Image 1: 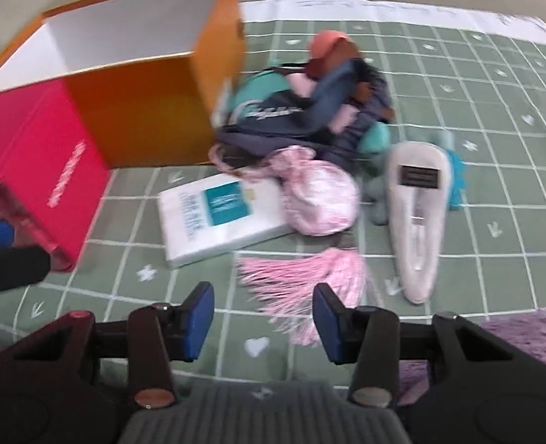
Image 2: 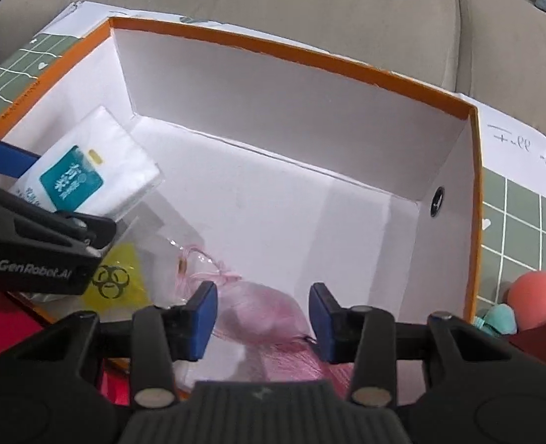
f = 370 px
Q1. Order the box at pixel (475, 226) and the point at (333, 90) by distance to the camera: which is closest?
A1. The box at pixel (475, 226)

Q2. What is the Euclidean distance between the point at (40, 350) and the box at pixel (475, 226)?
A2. 18.1 centimetres

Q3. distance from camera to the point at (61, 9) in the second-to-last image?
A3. 39.1 centimetres

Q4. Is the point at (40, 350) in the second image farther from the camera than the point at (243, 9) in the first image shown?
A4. No

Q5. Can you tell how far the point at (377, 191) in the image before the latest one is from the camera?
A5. 28.7 centimetres

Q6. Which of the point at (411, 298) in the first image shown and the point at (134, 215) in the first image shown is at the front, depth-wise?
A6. The point at (411, 298) in the first image shown

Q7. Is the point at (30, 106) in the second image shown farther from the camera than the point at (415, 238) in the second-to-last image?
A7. No

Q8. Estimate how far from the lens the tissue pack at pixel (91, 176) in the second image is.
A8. 18.5 centimetres

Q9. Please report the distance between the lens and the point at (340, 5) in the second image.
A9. 49.9 centimetres

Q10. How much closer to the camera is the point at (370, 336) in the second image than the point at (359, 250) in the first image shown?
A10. 19.6 centimetres

